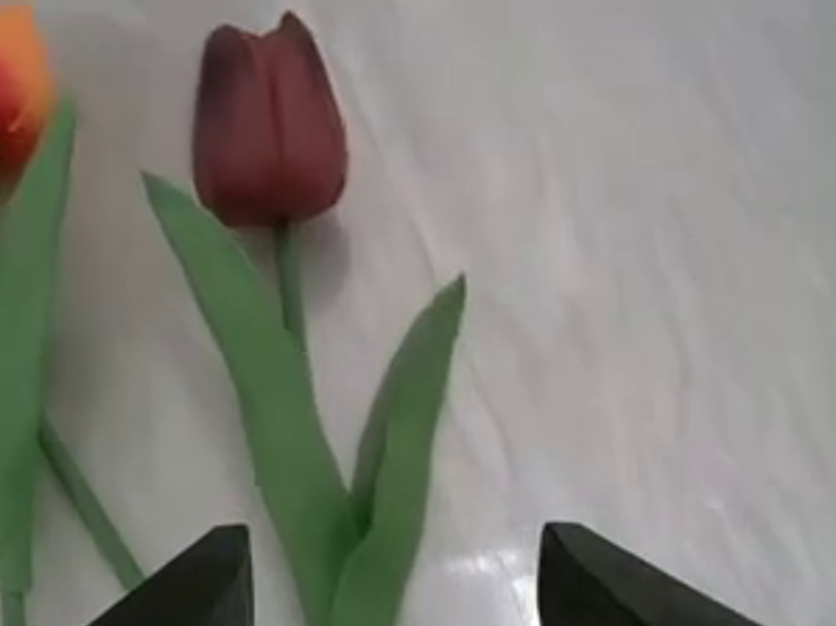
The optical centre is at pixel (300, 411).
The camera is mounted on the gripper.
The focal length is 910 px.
<question>Can you work out the 3D position of the flower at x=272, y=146 relative to the camera? Please use x forward, y right, z down and give the numbers in mm.</question>
<answer>(196, -9, -58)</answer>
